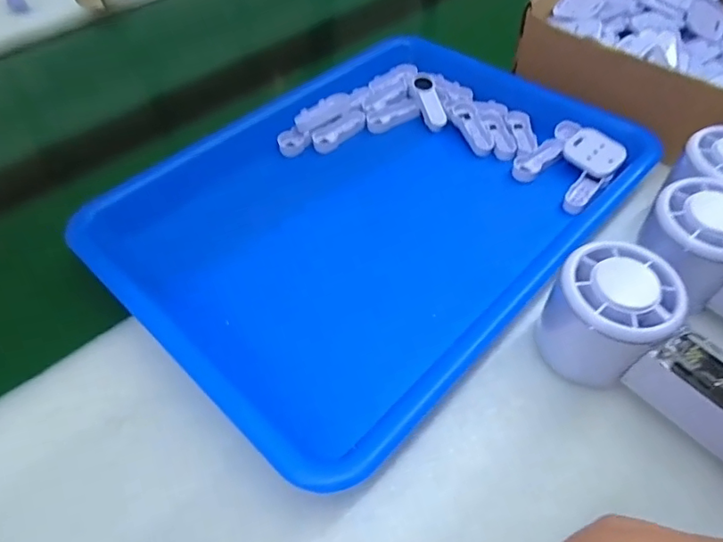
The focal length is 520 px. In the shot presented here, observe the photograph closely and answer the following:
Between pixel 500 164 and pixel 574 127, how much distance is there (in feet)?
0.198

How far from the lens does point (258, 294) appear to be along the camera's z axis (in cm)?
31.9

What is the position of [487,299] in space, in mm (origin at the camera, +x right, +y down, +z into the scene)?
(74, 17, 308)

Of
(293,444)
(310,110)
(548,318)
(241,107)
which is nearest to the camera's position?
(293,444)

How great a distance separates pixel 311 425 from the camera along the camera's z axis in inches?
10.04

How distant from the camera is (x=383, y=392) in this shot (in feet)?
0.905

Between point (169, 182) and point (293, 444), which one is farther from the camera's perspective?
point (169, 182)

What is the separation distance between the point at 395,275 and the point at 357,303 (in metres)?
0.032

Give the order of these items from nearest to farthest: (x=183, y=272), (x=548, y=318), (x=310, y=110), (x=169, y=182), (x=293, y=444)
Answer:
(x=293, y=444), (x=548, y=318), (x=183, y=272), (x=169, y=182), (x=310, y=110)

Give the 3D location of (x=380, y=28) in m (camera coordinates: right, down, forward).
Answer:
(0.034, -0.434, 0.935)

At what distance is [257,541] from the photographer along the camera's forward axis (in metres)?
0.239

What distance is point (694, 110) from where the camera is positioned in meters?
0.351

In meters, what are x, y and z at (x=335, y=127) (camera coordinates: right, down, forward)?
(-0.020, -0.115, 0.417)

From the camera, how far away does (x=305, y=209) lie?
386 mm

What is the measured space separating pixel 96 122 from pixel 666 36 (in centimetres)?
70.1

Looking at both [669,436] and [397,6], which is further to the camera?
[397,6]

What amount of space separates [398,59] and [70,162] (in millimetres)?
513

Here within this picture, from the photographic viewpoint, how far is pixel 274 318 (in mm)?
307

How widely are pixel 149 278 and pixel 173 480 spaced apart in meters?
0.115

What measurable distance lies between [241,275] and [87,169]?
21.79 inches

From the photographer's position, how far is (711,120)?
0.344 metres

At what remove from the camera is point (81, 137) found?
0.734 meters

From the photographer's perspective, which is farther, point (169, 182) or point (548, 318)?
point (169, 182)
